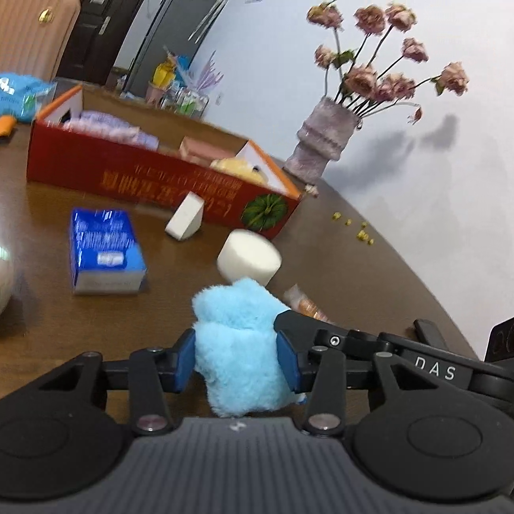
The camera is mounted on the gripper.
Prompt: Between the white foam wedge at (185, 218) and the white foam cylinder at (250, 257), how far is it?
Response: approx. 77 millimetres

Prompt: Farther one, the white foam wedge or the fluffy light-blue plush toy?
Response: the white foam wedge

Prompt: Given the blue tissue pack and the red cardboard box, return the one closer to the camera.
Response: the blue tissue pack

